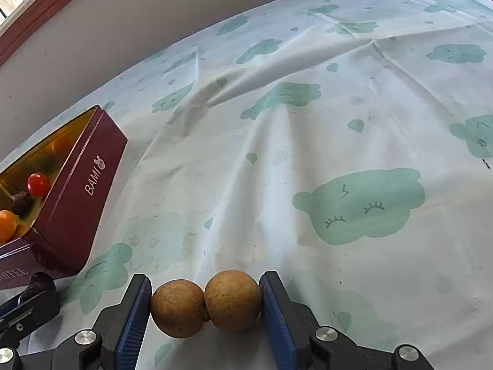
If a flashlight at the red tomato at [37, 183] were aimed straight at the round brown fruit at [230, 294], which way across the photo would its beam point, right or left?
Right.
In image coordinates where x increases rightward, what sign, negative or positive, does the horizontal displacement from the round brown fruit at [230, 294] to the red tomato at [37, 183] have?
Negative.
